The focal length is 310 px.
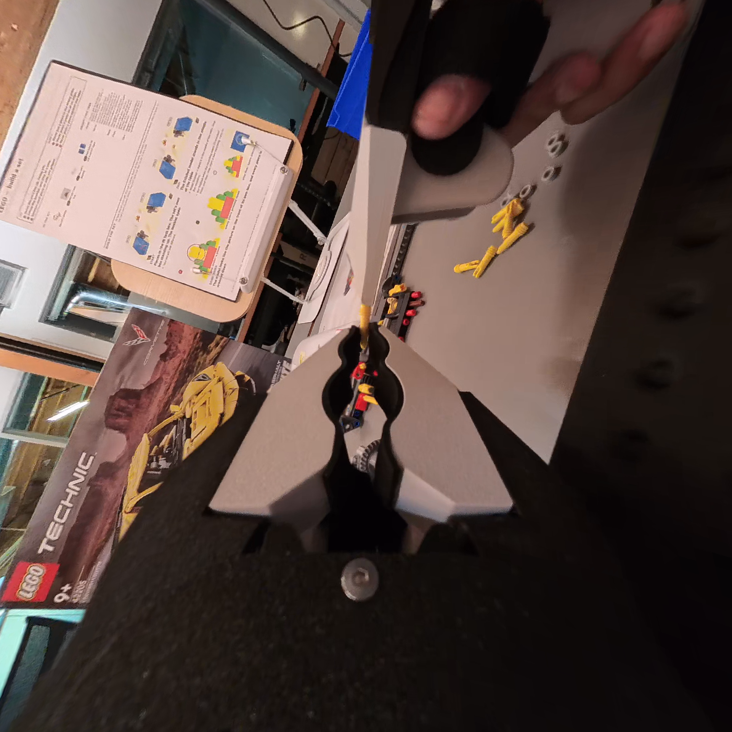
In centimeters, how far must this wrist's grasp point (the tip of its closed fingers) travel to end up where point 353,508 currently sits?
11.2

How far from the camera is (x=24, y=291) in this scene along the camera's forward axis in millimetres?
2938

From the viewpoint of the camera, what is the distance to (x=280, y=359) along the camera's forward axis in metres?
0.527

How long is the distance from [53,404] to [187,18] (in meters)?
4.771

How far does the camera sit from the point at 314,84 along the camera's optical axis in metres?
0.686

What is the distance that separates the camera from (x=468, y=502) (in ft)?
0.214

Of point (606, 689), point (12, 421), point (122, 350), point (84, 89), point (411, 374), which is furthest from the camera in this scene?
point (12, 421)

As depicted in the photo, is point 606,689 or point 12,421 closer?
point 606,689

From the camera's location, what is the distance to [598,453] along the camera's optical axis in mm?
95

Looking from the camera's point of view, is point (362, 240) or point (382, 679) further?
point (362, 240)

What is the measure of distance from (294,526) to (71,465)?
1.614 feet

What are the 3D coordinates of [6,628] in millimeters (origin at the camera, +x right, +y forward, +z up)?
(-3773, 3224, -2752)

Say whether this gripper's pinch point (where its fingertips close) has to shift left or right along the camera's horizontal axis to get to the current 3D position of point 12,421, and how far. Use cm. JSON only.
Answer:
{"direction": "left", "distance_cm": 357.2}

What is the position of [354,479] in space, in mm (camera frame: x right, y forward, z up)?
(-7, 202, -75)

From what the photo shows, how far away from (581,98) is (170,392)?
0.515m

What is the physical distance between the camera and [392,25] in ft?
0.281

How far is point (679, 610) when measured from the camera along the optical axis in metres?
0.070

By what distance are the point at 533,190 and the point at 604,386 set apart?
5.50 inches

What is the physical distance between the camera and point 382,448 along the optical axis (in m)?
0.080

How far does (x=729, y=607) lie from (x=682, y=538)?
0.013m

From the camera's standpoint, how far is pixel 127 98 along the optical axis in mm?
510

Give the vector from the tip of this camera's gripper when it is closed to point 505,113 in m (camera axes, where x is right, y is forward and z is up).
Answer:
(0.051, -0.040, 0.078)

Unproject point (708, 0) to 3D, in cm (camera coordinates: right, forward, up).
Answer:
(12.3, 11.1, 13.2)

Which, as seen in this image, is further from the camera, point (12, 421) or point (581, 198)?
point (12, 421)

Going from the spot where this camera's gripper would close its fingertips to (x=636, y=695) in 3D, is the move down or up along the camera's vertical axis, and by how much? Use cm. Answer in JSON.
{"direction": "down", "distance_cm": 5.6}

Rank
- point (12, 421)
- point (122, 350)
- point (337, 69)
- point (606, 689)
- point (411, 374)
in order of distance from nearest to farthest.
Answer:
point (606, 689), point (411, 374), point (122, 350), point (337, 69), point (12, 421)

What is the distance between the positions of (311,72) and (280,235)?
1.257 m
